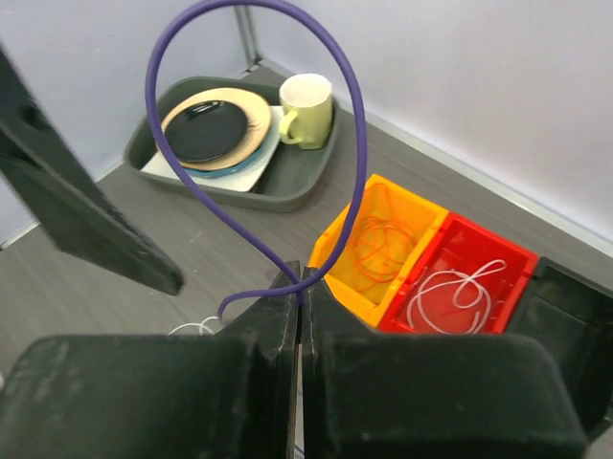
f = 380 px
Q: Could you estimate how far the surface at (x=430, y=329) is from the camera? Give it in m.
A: 0.499 m
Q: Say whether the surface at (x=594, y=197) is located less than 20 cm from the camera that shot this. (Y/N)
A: N
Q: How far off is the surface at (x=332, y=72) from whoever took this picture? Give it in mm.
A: 741 mm
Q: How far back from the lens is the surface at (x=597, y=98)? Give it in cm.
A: 44.1 cm
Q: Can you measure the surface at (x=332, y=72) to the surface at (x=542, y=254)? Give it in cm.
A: 49.7 cm
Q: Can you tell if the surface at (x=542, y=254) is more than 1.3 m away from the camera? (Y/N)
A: N
